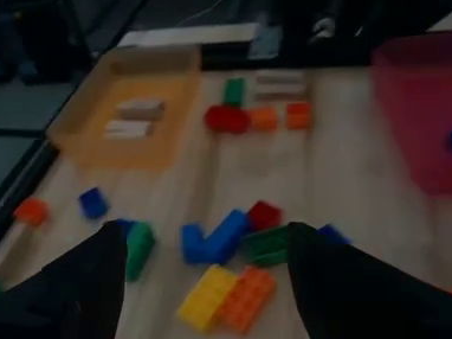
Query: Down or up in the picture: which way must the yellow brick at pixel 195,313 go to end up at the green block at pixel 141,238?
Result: up
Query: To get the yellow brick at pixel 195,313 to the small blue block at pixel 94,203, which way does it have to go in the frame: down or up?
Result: up
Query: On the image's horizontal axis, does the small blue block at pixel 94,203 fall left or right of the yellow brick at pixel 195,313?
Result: left
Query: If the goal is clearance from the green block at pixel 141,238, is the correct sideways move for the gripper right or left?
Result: right
